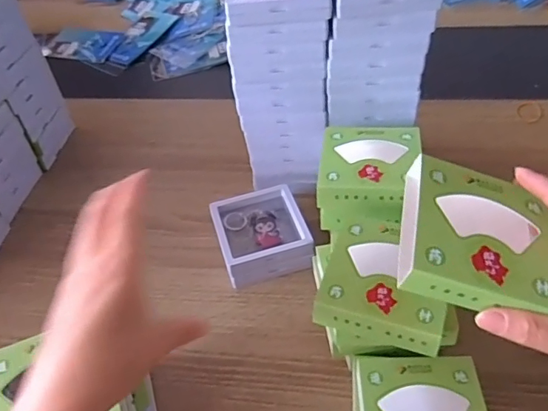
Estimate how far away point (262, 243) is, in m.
0.509
